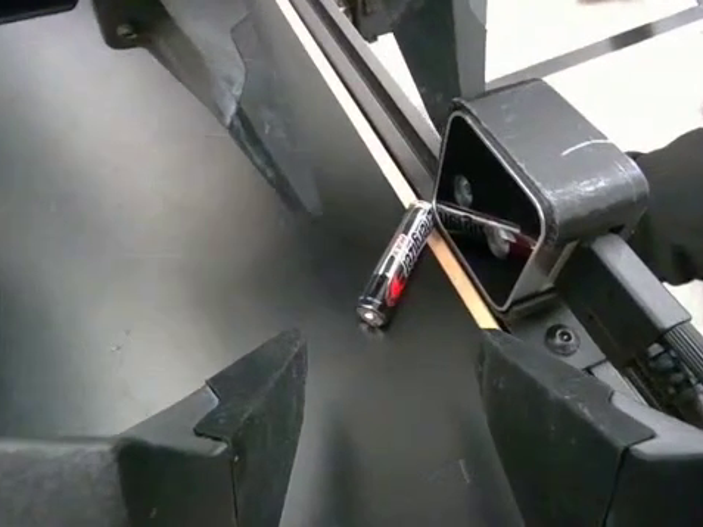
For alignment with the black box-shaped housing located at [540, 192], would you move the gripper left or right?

Right.

